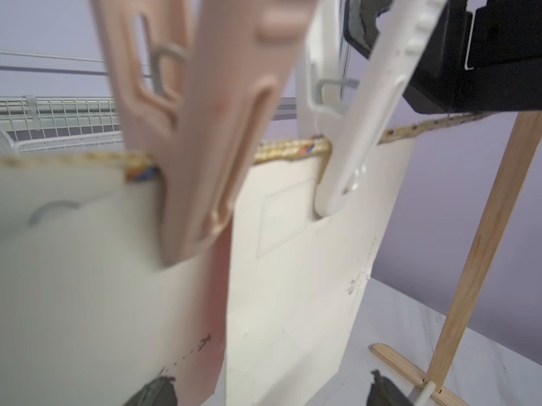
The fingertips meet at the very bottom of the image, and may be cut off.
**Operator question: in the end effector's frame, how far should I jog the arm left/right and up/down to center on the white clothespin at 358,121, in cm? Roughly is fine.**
The gripper should go 2 centimetres to the right and 8 centimetres up.

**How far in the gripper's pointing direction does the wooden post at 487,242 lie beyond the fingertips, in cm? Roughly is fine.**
27 centimetres forward.

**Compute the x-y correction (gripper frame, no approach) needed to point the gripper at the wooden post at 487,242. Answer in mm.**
The sideways and vertical offset from the gripper's axis to the wooden post at 487,242 is 273 millimetres to the right and 97 millimetres down.

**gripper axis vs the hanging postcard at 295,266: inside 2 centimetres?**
no

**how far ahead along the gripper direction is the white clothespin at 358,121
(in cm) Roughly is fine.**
Around 1 centimetre to go.

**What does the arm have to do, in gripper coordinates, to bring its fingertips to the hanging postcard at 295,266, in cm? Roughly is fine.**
Using the gripper's own axes, the move from the fingertips to the hanging postcard at 295,266 is 1 centimetre to the right, 4 centimetres up and 2 centimetres forward.

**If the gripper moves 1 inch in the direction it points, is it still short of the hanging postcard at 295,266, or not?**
no

